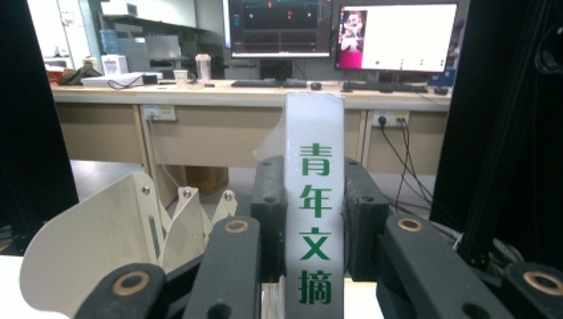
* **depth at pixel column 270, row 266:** 0.08 meters
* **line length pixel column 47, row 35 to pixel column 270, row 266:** 5.51 meters
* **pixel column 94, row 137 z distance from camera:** 1.61 meters
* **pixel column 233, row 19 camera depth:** 1.69 meters
